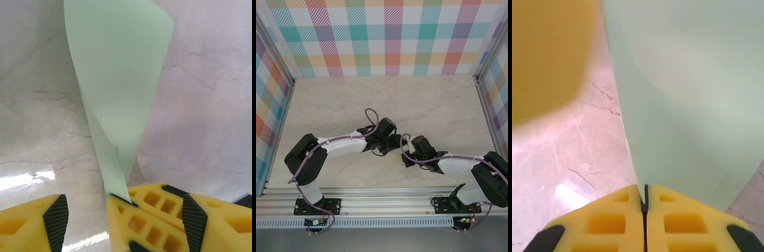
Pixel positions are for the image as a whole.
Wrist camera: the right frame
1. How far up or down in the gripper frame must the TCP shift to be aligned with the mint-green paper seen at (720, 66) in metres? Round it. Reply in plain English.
Move 0.04 m up.
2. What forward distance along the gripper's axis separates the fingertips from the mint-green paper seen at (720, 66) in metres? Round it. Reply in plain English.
That'd be 0.03 m.
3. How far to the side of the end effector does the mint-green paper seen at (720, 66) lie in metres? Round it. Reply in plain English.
It's 0.03 m to the right.
